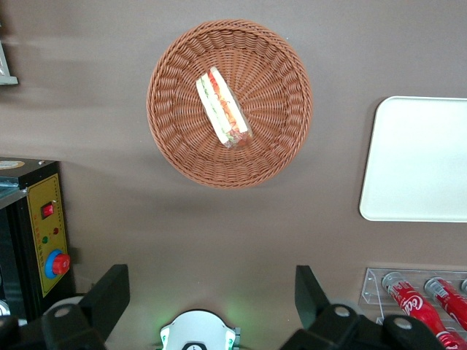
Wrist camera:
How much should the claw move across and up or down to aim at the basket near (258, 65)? Right 2.3 in; up 7.9 in.
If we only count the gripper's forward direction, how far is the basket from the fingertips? ~15.6 in.
